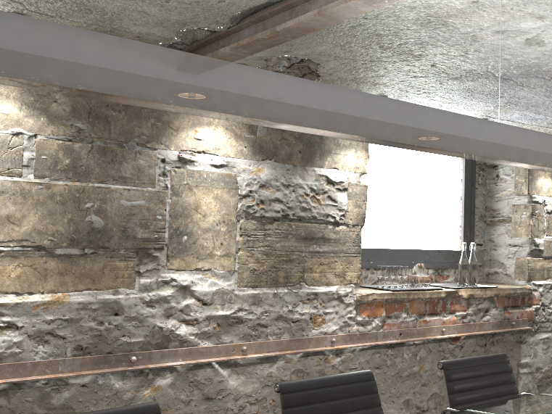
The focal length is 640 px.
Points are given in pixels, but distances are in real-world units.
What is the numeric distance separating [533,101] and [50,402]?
2768 mm

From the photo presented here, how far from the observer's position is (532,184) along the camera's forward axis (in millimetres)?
4590

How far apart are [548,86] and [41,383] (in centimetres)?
264

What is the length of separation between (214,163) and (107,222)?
587mm

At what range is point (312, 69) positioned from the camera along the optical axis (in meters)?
3.07

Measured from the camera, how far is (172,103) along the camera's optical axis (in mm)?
1295

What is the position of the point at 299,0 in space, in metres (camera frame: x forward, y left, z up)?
(2.09, -0.08, 0.68)

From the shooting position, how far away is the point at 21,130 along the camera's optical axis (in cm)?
260

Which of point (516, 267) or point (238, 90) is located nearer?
point (238, 90)

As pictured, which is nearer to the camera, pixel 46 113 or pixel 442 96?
pixel 46 113

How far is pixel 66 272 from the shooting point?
2.70 m

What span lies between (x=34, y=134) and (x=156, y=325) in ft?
3.16

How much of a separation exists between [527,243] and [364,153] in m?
1.72

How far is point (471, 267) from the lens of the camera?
14.0 feet

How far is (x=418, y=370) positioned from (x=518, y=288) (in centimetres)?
110

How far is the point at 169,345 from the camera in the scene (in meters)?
2.94

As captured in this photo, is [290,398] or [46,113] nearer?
[290,398]

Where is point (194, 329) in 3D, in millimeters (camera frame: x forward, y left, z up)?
(3012, 374, -567)

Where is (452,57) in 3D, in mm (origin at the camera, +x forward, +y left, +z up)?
(2669, -744, 631)

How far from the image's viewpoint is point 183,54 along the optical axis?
1.31m

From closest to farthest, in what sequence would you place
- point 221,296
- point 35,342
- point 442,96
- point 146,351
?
point 35,342, point 146,351, point 221,296, point 442,96

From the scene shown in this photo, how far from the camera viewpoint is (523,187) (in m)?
4.59

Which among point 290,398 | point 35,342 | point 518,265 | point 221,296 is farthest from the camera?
point 518,265
